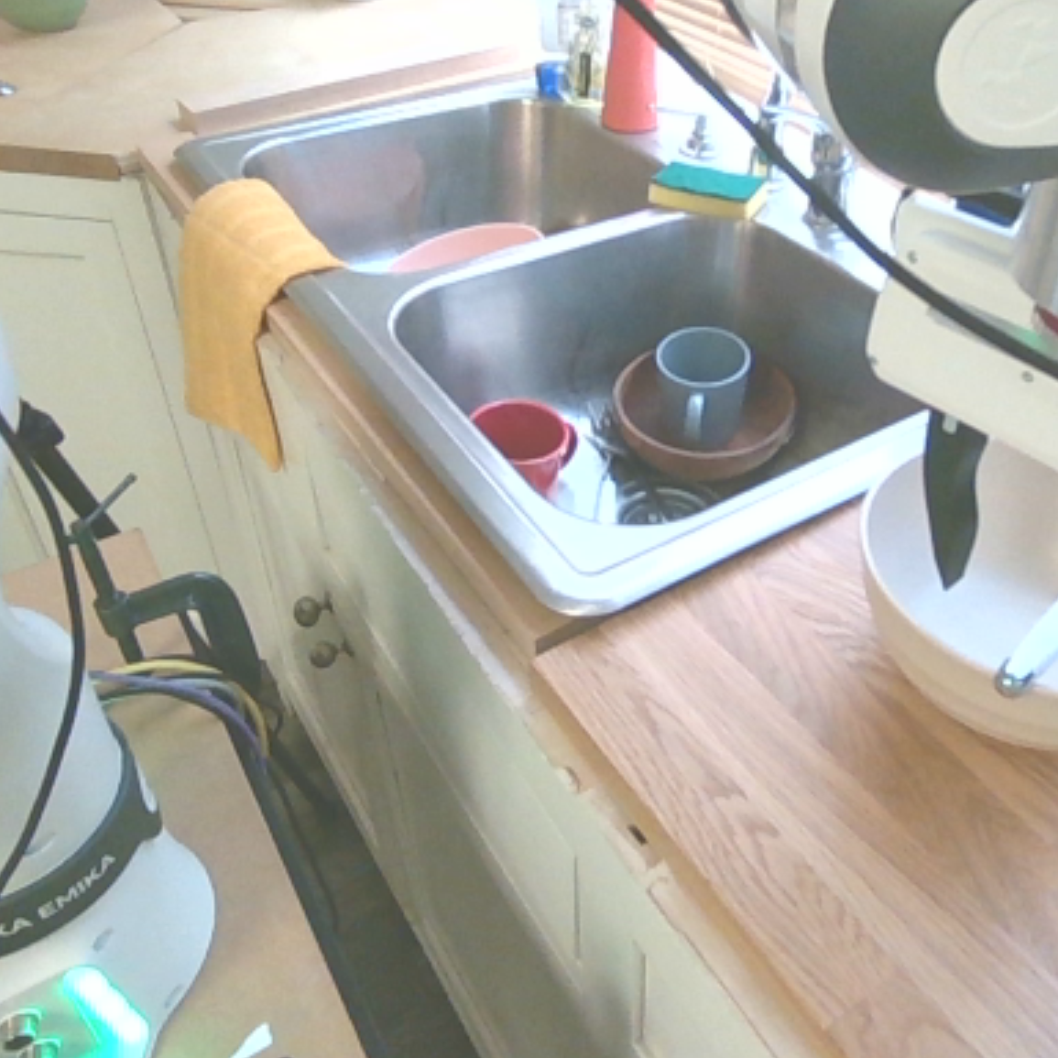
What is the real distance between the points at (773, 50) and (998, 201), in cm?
11.7
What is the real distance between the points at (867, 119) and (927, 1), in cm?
3.5
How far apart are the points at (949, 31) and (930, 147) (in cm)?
3.2
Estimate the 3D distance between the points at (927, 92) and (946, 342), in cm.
17.6
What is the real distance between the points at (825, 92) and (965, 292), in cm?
15.4
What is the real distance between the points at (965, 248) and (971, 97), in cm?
14.2
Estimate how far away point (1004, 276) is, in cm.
40.9
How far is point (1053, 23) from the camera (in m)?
0.274
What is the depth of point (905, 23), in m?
0.277
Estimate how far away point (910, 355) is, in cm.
45.9
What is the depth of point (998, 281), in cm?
41.2
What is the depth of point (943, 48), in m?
0.277
